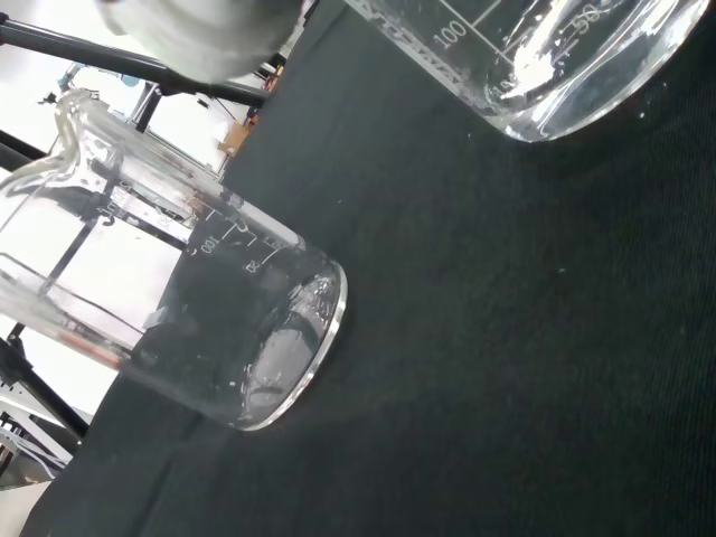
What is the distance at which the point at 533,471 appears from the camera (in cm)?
11.2

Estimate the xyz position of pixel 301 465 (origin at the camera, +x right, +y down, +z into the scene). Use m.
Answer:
(-0.016, 0.052, 0.180)

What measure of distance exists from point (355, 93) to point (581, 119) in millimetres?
218

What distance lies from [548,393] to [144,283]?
4.59 inches

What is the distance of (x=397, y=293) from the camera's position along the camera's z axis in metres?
0.189

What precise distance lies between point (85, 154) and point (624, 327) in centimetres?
13.3

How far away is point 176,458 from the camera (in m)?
0.271

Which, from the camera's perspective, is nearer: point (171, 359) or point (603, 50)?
point (603, 50)

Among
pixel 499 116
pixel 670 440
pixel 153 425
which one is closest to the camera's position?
pixel 670 440

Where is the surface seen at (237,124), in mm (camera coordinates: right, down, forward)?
(-754, -885, 4187)

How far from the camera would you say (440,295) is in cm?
16.8

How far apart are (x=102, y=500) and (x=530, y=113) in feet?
0.906

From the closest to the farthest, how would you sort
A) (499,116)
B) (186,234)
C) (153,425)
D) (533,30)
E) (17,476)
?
(533,30)
(499,116)
(186,234)
(153,425)
(17,476)

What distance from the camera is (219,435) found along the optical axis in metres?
0.244

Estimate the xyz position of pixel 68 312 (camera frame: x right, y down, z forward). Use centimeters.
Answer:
(-7.7, 1.2, 18.3)

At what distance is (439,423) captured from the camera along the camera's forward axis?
0.462 ft

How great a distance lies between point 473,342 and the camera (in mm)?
146

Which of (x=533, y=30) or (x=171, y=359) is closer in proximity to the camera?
(x=533, y=30)

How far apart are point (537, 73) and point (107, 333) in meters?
0.129

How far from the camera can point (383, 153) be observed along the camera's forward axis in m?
0.265

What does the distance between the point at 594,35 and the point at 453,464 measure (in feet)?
0.297

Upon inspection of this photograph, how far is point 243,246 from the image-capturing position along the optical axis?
0.204 meters

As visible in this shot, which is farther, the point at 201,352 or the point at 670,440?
the point at 201,352
